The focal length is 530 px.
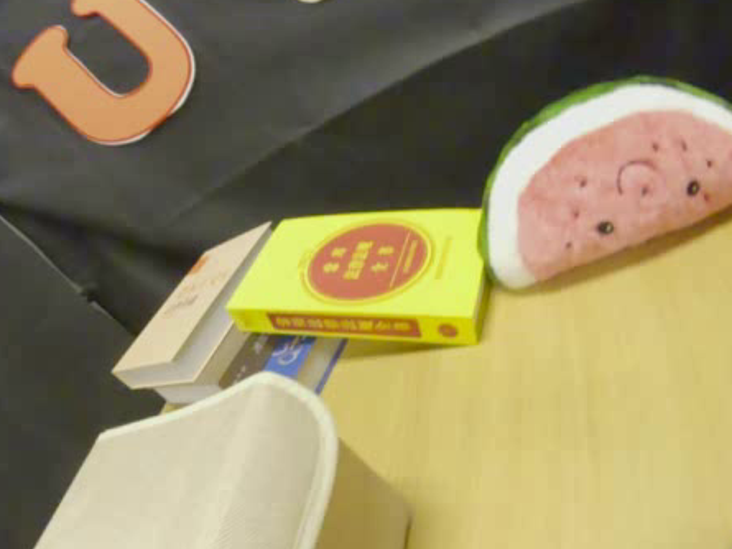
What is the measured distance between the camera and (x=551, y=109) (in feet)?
1.455

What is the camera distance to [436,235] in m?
0.548

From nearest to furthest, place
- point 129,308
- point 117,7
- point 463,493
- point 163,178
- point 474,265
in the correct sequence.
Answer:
point 463,493 < point 474,265 < point 117,7 < point 163,178 < point 129,308

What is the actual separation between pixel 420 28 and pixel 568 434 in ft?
1.865

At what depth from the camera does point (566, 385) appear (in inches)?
15.10

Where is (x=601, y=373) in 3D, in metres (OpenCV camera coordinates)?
(0.185, 0.076, 0.373)

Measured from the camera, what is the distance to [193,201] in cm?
83.9

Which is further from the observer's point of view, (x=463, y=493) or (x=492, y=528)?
(x=463, y=493)

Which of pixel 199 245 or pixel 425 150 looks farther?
pixel 199 245

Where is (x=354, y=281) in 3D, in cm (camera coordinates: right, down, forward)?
(-1.1, 0.8, 52.9)

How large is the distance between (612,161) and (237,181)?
0.575m

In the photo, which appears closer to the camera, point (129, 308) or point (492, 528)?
point (492, 528)

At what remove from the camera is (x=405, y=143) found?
2.378ft

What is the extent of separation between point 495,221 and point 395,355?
186mm

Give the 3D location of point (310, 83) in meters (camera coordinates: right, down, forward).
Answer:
(-0.061, -0.309, 0.695)

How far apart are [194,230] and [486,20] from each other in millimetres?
612

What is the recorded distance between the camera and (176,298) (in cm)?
71.7

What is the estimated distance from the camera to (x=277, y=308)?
0.536 m

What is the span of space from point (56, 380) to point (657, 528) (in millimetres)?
1017

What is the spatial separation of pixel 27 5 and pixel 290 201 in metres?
0.601

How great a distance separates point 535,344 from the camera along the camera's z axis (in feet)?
1.452

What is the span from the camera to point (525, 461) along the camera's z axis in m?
0.343

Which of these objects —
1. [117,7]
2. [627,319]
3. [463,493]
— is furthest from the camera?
[117,7]
